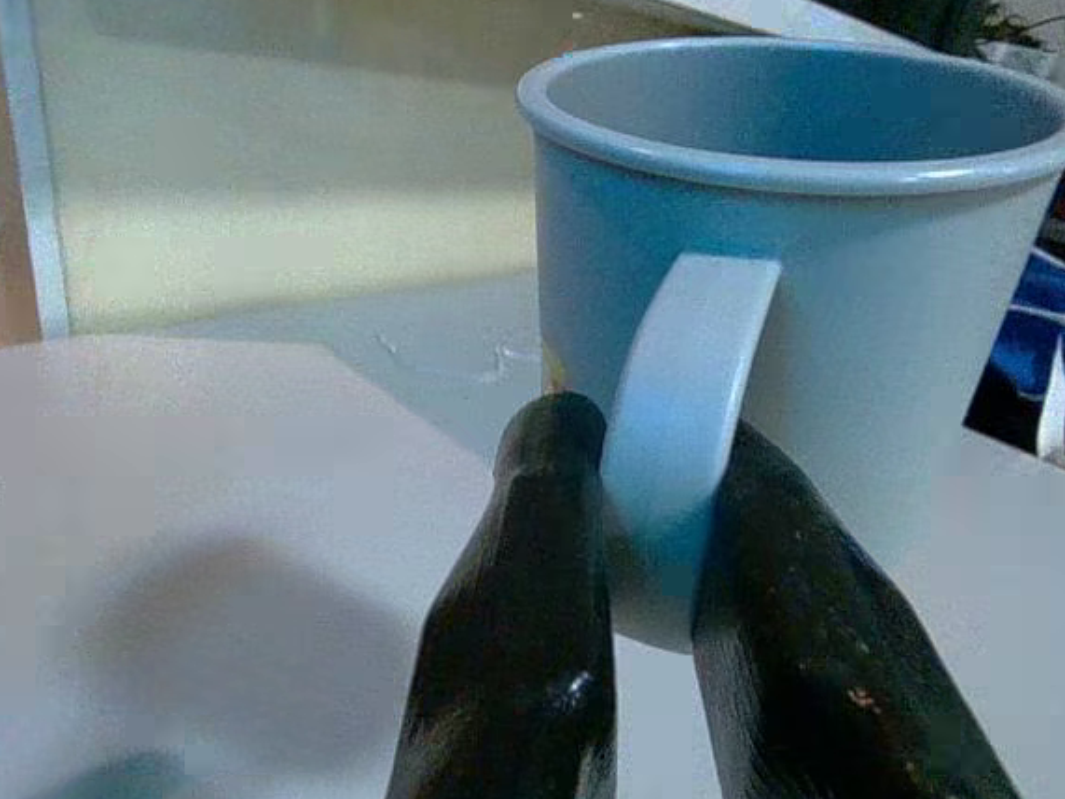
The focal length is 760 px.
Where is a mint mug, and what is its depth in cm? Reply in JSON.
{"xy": [786, 228], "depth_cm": 8.4}
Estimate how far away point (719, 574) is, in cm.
7.0
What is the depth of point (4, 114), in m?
0.414
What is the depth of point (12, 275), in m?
0.454
